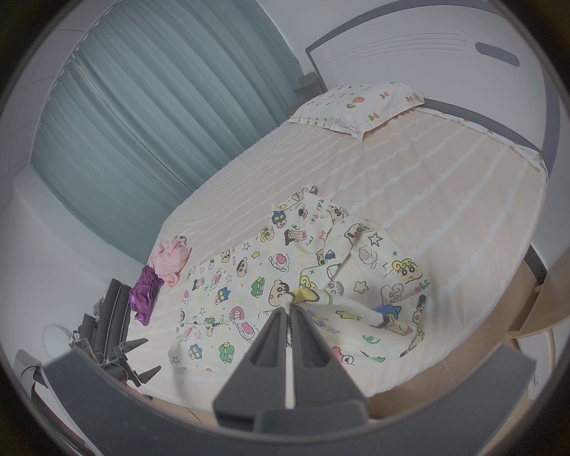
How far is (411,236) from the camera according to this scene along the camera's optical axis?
21.9 centimetres

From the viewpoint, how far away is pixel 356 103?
0.436 metres

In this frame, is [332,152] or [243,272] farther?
[332,152]

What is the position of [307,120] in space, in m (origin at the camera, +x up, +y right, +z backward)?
(0.625, 0.130, -0.772)

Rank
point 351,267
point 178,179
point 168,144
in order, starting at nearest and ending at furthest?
point 351,267 < point 168,144 < point 178,179

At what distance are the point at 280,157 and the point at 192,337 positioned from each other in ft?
2.453

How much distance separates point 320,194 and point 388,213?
7.01 inches

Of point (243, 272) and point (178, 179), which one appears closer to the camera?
point (243, 272)

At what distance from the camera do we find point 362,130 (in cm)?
41.5

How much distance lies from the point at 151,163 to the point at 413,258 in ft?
6.467

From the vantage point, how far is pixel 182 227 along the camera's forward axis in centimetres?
85.7

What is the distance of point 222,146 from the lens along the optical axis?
1329 mm

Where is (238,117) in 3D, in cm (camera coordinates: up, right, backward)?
(103.5, -43.1, -121.1)

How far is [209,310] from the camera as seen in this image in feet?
1.168

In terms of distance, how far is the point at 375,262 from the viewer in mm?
230

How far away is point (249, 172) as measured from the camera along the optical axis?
77.1 cm

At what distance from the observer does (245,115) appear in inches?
47.91

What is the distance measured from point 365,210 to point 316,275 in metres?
0.171

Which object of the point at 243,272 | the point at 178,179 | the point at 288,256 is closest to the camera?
the point at 288,256

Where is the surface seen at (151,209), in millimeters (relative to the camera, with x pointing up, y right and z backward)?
(219, -1576, -1449)

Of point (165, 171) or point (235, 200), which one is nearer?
point (235, 200)

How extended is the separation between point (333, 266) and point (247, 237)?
27.6 centimetres

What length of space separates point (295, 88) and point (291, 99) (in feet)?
0.386
